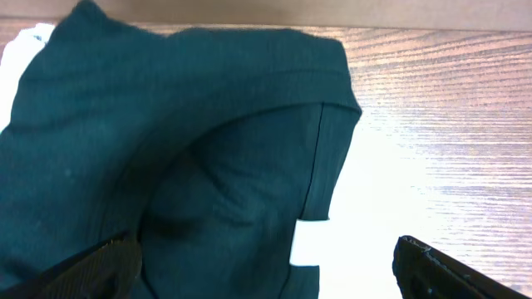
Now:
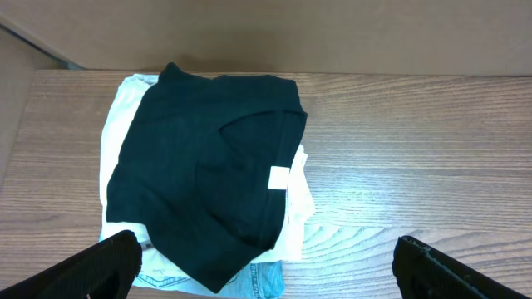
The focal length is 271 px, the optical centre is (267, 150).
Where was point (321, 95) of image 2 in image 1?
[363, 66]
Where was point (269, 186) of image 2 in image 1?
[293, 260]
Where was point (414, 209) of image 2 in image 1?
[508, 252]
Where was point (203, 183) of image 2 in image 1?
[157, 262]
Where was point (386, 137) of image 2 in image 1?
[465, 135]
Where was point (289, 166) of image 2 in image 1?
[327, 214]
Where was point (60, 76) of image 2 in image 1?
out of view
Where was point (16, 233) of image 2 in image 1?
out of view
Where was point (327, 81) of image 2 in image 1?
[374, 42]
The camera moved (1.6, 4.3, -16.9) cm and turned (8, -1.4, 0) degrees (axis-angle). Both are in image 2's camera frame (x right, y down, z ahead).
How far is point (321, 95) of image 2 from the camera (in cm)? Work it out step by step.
In image 1: (363, 66)
Lens distortion: small
Without the rotation = (363, 66) rotated by (-8, 1.4, 0) degrees = (367, 105)
Parallax in x = 367 - 321 = 46 px
Pixels from centre = 367 - 267 = 100 px
Depth = (focal length × move right - pixels from centre × move ahead) / parallax = (271 × 1.6 - 100 × (-16.9)) / 46 = (433.6 - (-1690)) / 46 = 2123.6 / 46 = 46.2 cm
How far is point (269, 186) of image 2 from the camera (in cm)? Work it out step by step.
In image 1: (293, 260)
Lens distortion: small
Without the rotation = (293, 260) rotated by (-8, 1.4, 0) degrees = (302, 307)
Parallax in y = 307 - 186 = 121 px
Pixels from centre = 307 - 150 = 157 px
Depth = (focal length × move down - pixels from centre × move ahead) / parallax = (271 × 4.3 - 157 × (-16.9)) / 121 = (1165.3 - (-2653.3)) / 121 = 3818.6 / 121 = 31.6 cm
